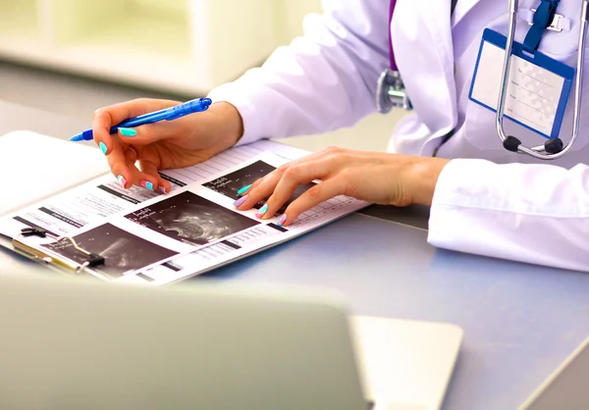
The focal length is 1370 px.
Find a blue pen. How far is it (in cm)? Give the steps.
Pixel: (153, 117)
Opposite edges: (70, 139), (211, 101)
Size in pixels = √((211 - 70)² + (139 - 101)²) = 146 px
True size ≈ 13.5 cm
Depth = focal length × true size / size in pixels = 1370 × 13.5 / 146 = 126.7 cm
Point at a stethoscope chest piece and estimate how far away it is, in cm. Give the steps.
Pixel: (391, 92)
Opposite edges: (386, 69), (395, 106)
Size in pixels = √((395 - 386)² + (106 - 69)²) = 38 px
True size ≈ 4.1 cm
Depth = focal length × true size / size in pixels = 1370 × 4.1 / 38 = 147.8 cm
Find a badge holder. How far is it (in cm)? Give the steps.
Pixel: (523, 87)
Opposite edges: (480, 46), (562, 124)
Size in pixels = √((562 - 480)² + (124 - 46)²) = 113 px
True size ≈ 10.8 cm
Depth = focal length × true size / size in pixels = 1370 × 10.8 / 113 = 130.9 cm
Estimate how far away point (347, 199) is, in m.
1.261
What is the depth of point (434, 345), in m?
1.021
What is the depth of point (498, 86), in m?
1.328
